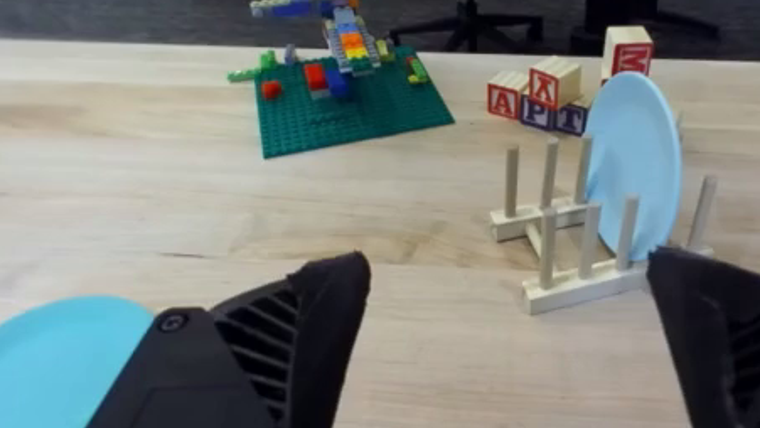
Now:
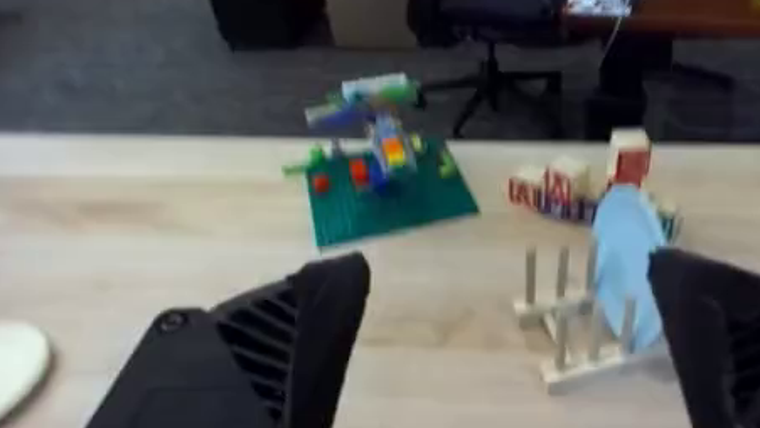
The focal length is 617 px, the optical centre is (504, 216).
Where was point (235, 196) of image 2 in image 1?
[171, 102]
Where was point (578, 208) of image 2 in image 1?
[566, 115]
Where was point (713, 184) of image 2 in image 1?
[716, 97]
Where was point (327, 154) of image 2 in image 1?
[280, 59]
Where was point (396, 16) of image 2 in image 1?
out of view
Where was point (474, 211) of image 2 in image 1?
[447, 121]
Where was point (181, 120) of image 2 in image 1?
hidden
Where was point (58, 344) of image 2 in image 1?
out of view
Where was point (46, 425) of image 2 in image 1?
out of view
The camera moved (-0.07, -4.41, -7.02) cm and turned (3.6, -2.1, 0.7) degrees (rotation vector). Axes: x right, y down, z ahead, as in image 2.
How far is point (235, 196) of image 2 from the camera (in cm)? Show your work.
Same point in image 1: (171, 102)
Lens distortion: small
With the camera's turn undone = (171, 102) rotated by (-3.6, 2.1, -0.7) degrees = (201, 147)
Disparity in y = 147 - 196 = -49 px
Pixels from centre = 147 - 216 = -69 px
Depth = (focal length * move down - pixels from centre * move ahead) / disparity = (617 * (-4.41) - (-69) * (-7.02)) / (-49) = (-2720.97 - 484.38) / (-49) = -3205.35 / (-49) = 65.4 cm
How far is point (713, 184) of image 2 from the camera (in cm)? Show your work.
Same point in image 1: (716, 97)
Lens distortion: small
With the camera's turn undone = (716, 97) rotated by (-3.6, 2.1, -0.7) degrees = (738, 133)
Disparity in y = 133 - 184 = -51 px
Pixels from centre = 133 - 216 = -83 px
Depth = (focal length * move down - pixels from centre * move ahead) / disparity = (617 * (-4.41) - (-83) * (-7.02)) / (-51) = (-2720.97 - 582.66) / (-51) = -3303.63 / (-51) = 64.8 cm
